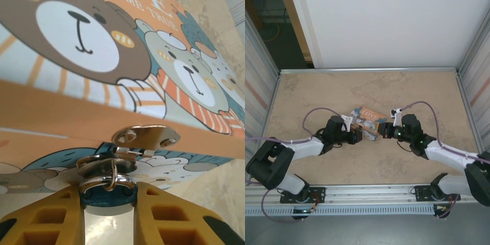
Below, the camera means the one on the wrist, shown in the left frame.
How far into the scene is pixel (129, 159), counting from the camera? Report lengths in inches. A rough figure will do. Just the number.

3

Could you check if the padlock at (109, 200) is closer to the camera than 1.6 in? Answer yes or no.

no

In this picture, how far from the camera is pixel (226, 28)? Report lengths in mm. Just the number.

474

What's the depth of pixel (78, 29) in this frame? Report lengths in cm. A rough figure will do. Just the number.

5

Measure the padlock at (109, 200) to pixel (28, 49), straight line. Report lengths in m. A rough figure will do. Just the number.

0.06

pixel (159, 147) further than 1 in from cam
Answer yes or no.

yes

